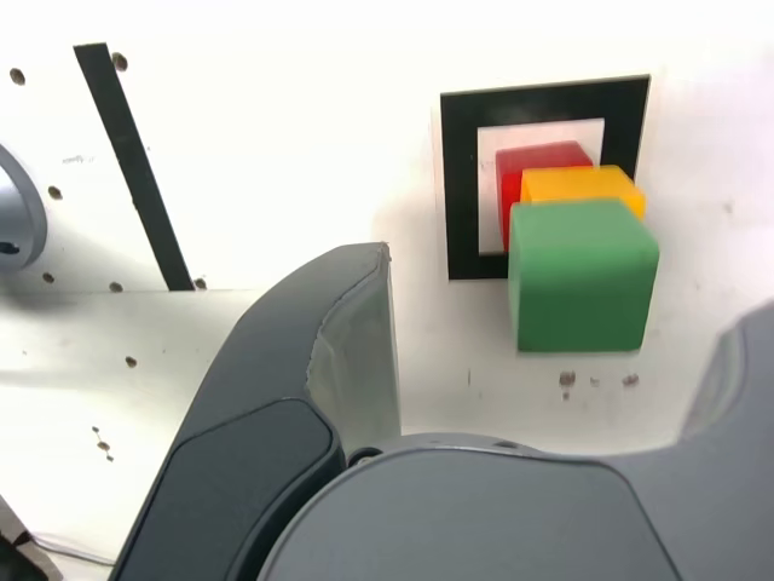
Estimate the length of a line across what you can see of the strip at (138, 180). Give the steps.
Real size: about 14.7 cm
Opposite edges: (89, 45), (179, 289)
Size in the image = sqrt((179 - 89)^2 + (289 - 45)^2) = 260 px
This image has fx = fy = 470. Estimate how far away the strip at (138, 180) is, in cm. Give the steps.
Depth = focal length * real size / size in the image = 470 * 14.7 / 260 = 26.6 cm
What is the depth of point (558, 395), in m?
0.32
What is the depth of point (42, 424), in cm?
41.7
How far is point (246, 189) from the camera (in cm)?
27.4
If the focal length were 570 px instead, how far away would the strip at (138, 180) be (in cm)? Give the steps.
Depth = focal length * real size / size in the image = 570 * 14.7 / 260 = 32.2 cm
